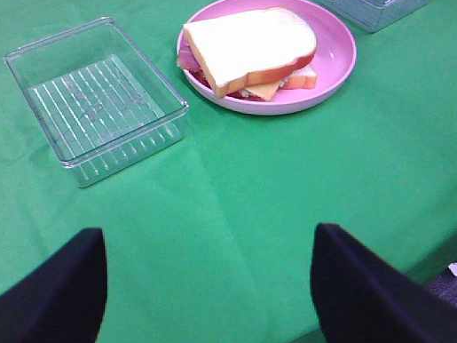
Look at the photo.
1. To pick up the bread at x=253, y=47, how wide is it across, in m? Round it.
0.14 m.
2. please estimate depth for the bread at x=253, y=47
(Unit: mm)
488 mm.
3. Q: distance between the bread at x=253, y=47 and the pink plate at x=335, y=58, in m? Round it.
0.12 m.
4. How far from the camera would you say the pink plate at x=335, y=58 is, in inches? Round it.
21 in.
